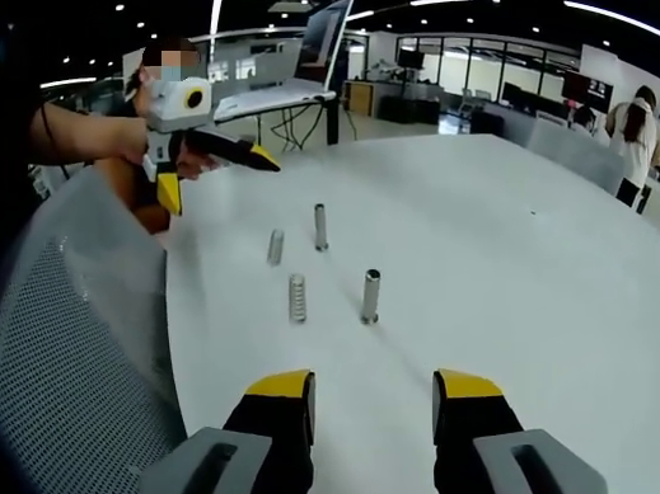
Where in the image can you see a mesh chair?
[73, 339]

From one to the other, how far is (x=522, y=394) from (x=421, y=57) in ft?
17.486

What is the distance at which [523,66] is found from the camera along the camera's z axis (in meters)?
3.382

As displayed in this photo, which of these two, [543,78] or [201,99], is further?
[543,78]

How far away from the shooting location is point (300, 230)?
0.365 meters

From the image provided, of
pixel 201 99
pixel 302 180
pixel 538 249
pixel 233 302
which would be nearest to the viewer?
pixel 201 99

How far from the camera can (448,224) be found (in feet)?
1.219

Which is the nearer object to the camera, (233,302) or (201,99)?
(201,99)

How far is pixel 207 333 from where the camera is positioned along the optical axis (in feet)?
0.759

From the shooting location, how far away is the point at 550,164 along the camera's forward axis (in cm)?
73.2

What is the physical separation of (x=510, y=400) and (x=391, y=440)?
0.106 m

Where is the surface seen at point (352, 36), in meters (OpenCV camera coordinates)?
(0.332, -4.794, 4.729)

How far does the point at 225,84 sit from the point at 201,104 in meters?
5.479

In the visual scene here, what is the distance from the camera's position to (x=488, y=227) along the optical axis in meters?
0.362

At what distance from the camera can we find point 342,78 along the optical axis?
5074 millimetres

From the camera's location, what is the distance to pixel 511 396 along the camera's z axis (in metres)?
0.160

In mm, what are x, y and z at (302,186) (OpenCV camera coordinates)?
(-52, -112, 485)

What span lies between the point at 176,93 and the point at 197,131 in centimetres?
5.7
